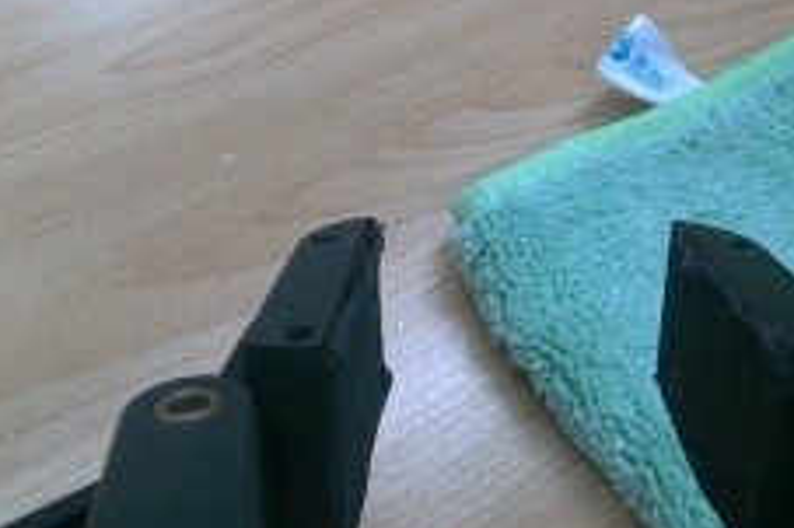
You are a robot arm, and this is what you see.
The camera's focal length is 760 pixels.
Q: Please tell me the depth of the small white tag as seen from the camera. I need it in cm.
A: 19.6 centimetres.
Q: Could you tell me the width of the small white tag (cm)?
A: 2.2 centimetres.
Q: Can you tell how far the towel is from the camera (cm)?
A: 19.6 centimetres.
